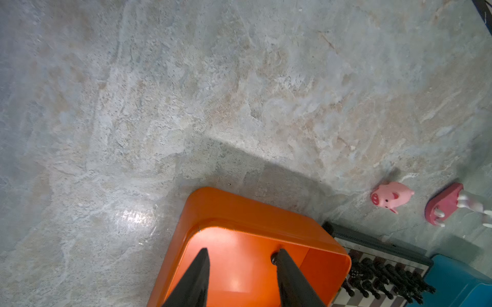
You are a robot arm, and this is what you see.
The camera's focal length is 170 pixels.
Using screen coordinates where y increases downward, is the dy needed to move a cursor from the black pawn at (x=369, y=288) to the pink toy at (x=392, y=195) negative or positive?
negative
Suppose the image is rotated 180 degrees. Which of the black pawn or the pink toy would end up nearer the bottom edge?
the pink toy
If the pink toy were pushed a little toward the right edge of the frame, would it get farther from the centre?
yes
